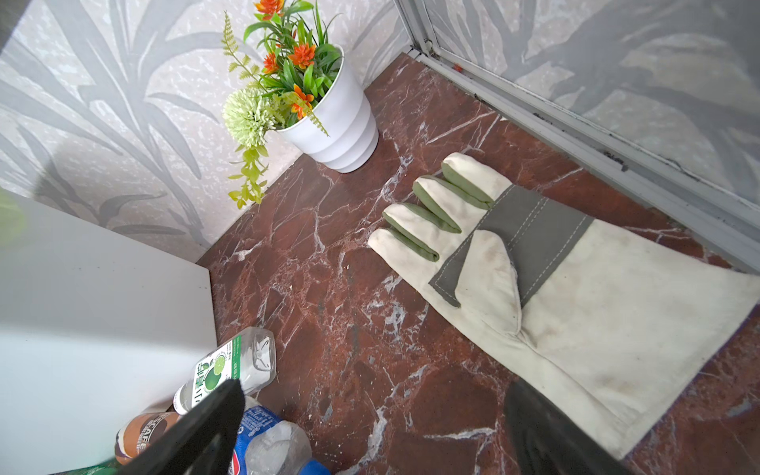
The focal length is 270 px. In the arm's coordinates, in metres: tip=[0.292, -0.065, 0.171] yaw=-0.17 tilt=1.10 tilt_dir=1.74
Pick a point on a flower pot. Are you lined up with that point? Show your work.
Flower pot: pixel (344, 149)
Spot straight below the gripper: (479, 400)
Error right in the picture ≈ -0.108 m
Error up in the picture ≈ 0.279 m
Picture right, in the arm's axes = (cos(yaw), sin(yaw)) = (cos(-0.17), sin(-0.17)) = (0.986, -0.169)
Picture up, in the arm's axes = (-sin(yaw), cos(yaw)) = (0.169, 0.986)
Move = error right * picture right + error up * picture up = -0.108 * (0.986, -0.169) + 0.279 * (0.169, 0.986) = (-0.059, 0.293) m
Goal = tip + move = (0.292, -0.065) + (-0.059, 0.293) = (0.233, 0.228) m
Length of the move = sqrt((-0.059)^2 + 0.293^2) = 0.299 m
Lined up (within 0.02 m)? 0.299 >= 0.02, so no
